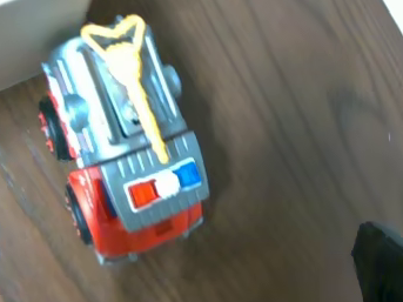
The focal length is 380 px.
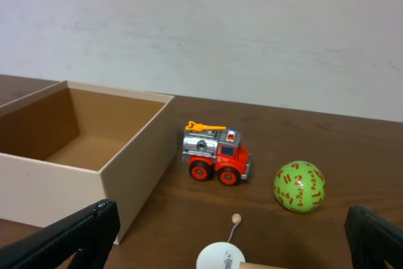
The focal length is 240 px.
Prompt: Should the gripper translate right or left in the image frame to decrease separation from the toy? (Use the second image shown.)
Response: right

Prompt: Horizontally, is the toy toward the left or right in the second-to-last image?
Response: left

